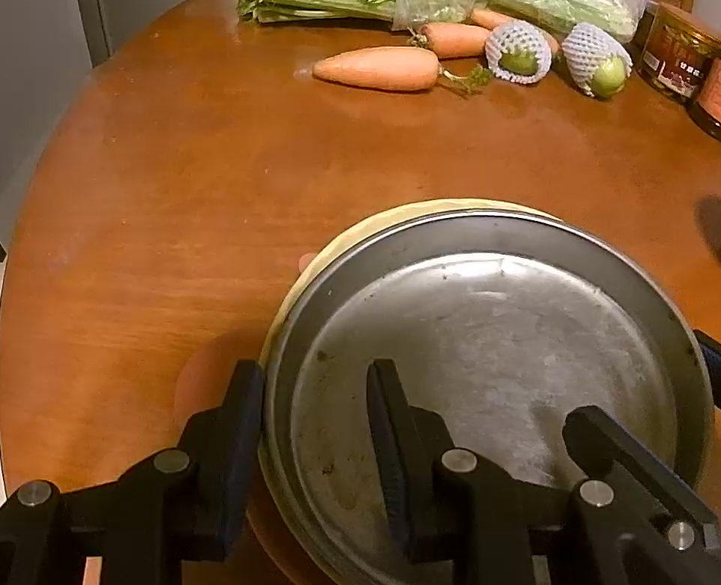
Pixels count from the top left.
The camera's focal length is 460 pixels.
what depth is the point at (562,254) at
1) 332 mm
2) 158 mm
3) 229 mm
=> 2
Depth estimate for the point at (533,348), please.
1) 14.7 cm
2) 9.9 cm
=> 1
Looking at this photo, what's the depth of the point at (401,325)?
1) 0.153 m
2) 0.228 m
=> 1
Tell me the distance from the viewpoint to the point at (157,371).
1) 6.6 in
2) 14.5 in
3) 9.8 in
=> 1
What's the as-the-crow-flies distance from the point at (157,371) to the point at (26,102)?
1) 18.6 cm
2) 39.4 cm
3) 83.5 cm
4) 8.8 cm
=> 3
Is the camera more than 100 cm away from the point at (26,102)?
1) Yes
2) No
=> 2
